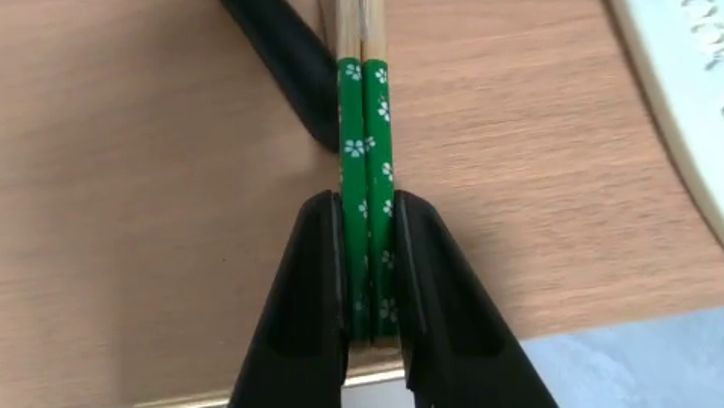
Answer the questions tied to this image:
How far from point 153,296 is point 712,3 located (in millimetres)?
218

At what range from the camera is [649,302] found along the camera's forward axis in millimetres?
159

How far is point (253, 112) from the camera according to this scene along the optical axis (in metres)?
0.172

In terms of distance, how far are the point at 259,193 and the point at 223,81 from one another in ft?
0.139

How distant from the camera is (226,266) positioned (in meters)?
0.160

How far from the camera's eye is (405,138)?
6.87 inches

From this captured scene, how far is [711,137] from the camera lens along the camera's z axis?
6.56 inches

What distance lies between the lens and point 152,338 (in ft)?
0.505

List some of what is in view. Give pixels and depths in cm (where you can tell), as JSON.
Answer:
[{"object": "black spoon", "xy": [252, 21]}, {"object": "white flat utensil", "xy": [703, 84], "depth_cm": 17.3}]

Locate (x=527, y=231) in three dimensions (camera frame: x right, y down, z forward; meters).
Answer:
(0.054, 0.009, 0.166)

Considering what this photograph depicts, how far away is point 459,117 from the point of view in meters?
0.179

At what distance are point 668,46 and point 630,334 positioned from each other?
2.783 ft

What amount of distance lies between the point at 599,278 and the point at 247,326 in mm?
114

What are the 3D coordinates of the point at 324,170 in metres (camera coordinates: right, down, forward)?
(-0.013, -0.011, 0.168)

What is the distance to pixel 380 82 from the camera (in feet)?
0.490
